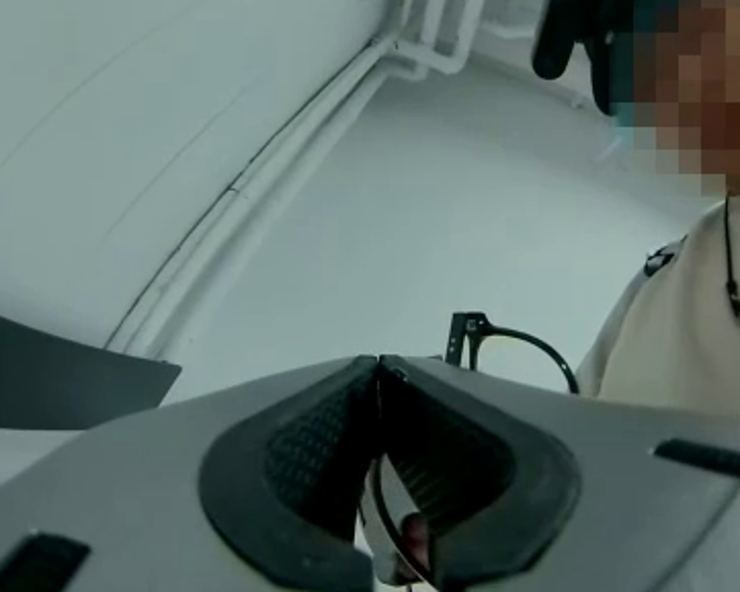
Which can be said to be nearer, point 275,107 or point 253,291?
point 275,107

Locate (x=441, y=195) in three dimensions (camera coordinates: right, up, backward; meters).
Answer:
(0.346, 0.468, -1.388)

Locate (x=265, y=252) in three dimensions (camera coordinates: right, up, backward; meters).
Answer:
(-0.412, 0.158, -1.180)

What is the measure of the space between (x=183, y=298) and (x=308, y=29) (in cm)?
99.8

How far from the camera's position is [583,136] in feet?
5.436

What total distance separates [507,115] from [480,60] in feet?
2.030

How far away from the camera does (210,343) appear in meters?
1.075

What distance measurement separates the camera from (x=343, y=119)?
51.10 inches

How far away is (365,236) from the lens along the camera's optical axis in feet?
4.188

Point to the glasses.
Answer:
[408,529]

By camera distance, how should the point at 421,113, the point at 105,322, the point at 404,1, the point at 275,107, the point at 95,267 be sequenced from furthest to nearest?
the point at 421,113
the point at 404,1
the point at 275,107
the point at 105,322
the point at 95,267

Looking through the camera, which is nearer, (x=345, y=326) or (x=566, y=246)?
(x=345, y=326)

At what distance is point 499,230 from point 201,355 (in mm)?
1368

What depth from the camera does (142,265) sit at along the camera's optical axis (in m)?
0.765

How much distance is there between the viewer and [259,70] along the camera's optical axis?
0.735 m

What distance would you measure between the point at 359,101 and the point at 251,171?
779 mm

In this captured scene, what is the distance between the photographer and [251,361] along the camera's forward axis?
1095 mm

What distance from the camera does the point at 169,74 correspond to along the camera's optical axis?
50.0 cm
